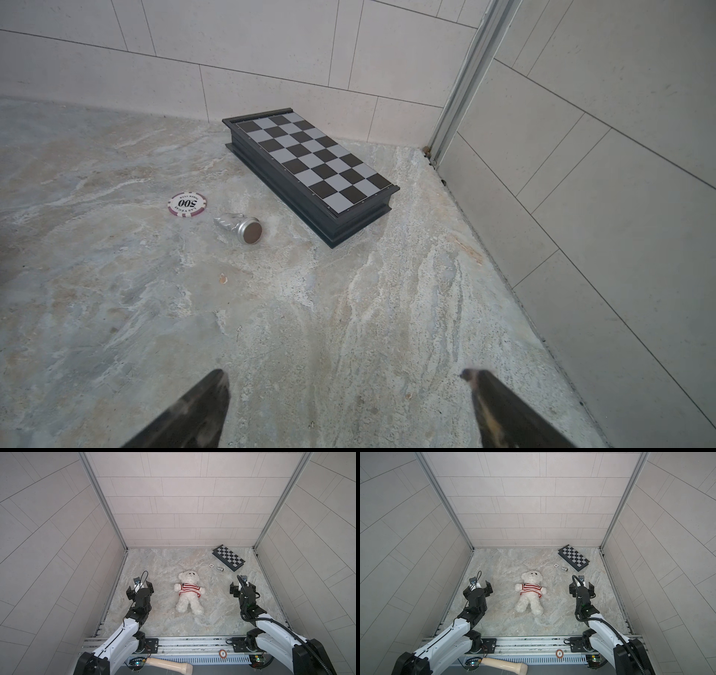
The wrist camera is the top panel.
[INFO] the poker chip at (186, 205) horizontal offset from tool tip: 19 cm left.
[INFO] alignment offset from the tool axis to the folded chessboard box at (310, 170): 4 cm left / 1 cm up.
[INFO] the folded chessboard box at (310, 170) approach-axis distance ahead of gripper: 28 cm.
